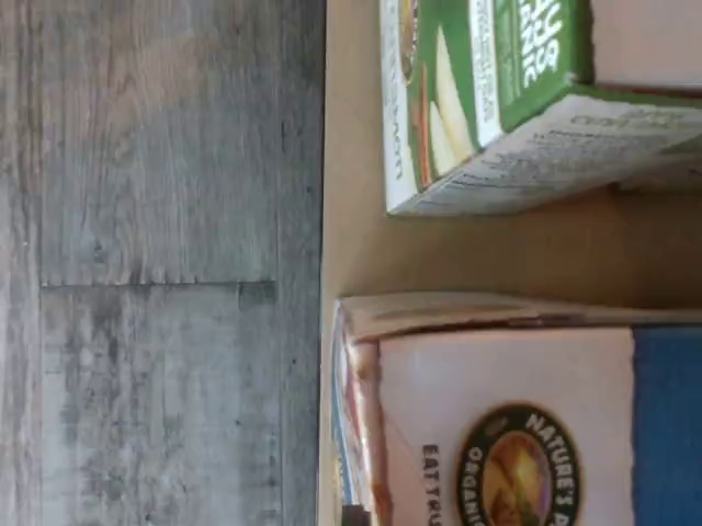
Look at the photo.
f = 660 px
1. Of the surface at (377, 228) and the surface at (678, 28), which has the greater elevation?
The surface at (678, 28)
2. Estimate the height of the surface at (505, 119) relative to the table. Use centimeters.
17 cm
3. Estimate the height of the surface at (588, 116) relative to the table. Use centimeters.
19 cm
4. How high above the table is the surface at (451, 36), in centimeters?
14 cm
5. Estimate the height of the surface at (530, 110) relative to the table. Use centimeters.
18 cm
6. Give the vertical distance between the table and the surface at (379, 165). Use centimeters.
0 cm
